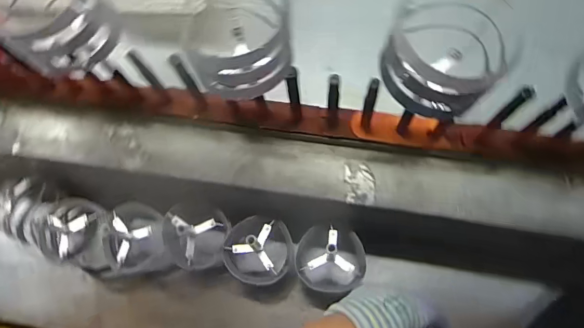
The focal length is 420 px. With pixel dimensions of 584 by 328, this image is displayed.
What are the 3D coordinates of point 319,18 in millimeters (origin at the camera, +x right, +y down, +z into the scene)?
(48, -257, 733)

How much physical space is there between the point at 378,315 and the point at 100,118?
54.3cm

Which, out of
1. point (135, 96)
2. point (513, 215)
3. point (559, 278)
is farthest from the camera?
point (559, 278)

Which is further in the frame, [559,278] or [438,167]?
[559,278]

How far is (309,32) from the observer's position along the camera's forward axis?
0.725m

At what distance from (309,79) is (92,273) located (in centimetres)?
54.6

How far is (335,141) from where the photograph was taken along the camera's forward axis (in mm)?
637

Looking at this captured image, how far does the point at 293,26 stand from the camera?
0.730 m

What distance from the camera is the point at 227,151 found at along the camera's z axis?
0.660 meters

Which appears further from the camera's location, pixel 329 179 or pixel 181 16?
pixel 181 16

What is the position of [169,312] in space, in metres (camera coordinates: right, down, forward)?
(-0.205, 0.249, 0.694)

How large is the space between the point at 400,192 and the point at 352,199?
0.229ft

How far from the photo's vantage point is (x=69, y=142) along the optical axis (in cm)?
68.4

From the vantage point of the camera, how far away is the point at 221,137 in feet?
2.201

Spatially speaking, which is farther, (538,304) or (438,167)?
(538,304)

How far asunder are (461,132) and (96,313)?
72.3 cm

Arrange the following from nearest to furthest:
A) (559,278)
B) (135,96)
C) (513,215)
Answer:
1. (513,215)
2. (135,96)
3. (559,278)

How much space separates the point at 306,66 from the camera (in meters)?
0.707

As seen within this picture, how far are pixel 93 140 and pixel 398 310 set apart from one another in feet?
1.771

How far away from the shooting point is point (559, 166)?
588 millimetres

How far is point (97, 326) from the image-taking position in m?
0.792

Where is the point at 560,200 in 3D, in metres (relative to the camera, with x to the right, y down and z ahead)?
(0.389, 0.052, 0.602)

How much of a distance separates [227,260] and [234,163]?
17.0cm
